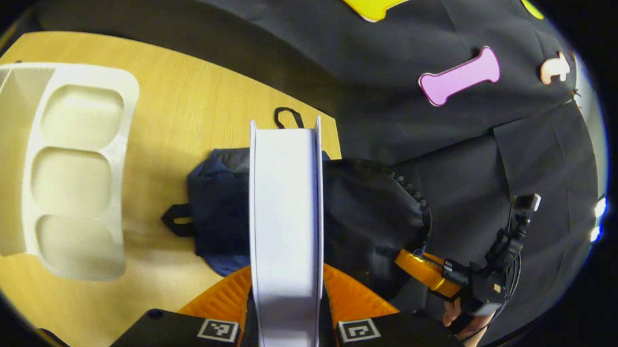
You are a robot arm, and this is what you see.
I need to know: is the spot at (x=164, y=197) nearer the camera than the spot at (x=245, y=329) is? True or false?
false
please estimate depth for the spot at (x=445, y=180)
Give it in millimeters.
718 mm
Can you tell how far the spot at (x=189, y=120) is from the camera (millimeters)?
362 mm
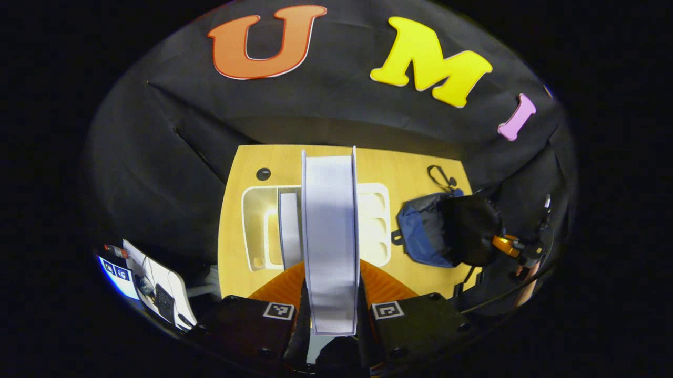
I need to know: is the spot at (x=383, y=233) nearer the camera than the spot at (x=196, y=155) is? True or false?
true
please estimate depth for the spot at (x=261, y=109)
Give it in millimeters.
412 mm
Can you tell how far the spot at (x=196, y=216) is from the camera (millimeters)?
626 mm
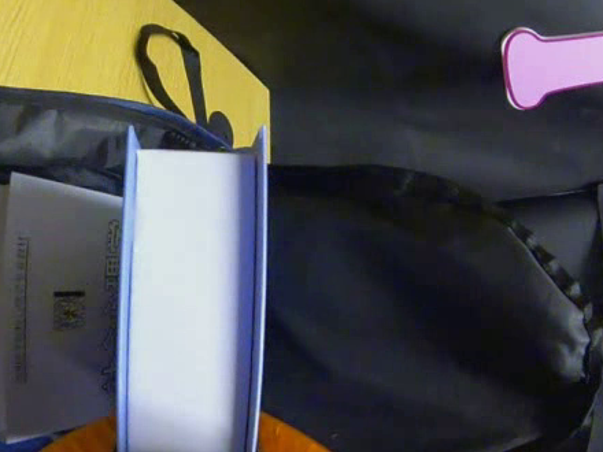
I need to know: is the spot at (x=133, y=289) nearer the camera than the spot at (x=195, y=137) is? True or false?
true
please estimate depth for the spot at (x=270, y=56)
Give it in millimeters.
537 mm
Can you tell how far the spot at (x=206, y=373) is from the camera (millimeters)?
107 mm
